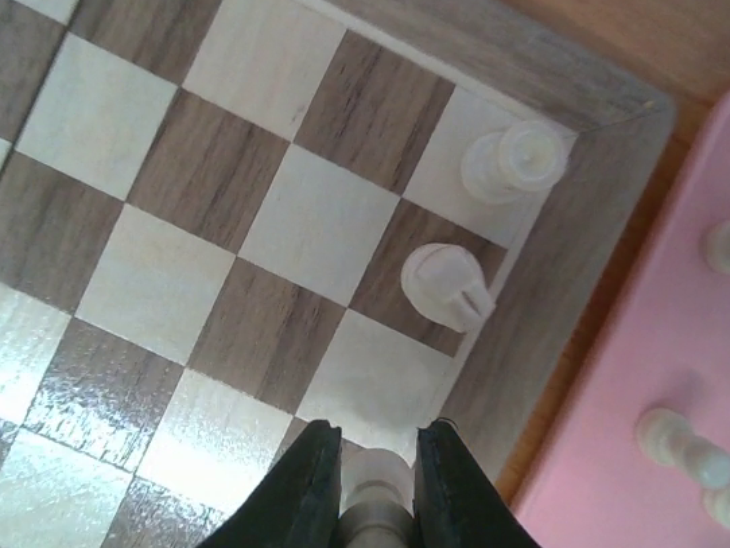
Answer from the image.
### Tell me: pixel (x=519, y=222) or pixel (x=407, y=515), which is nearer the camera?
pixel (x=407, y=515)

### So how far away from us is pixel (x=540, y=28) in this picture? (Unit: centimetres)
12.8 cm

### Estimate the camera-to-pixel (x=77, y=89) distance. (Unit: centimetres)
12.5 cm

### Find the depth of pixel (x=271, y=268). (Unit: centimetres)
13.0 cm

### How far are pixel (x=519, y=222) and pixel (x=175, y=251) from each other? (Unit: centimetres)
8.5 cm

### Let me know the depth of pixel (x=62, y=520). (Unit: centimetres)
13.4 cm

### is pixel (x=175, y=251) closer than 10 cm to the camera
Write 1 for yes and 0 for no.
0

